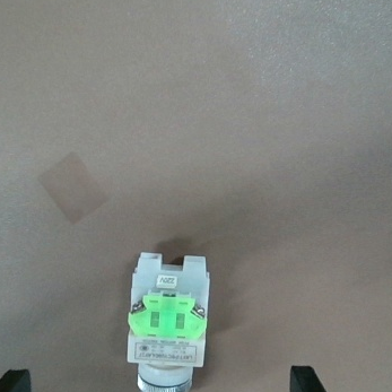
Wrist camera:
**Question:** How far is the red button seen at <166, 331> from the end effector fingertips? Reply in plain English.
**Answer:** The distance from the fingertips to the red button seen at <166, 331> is 3.6 centimeters.

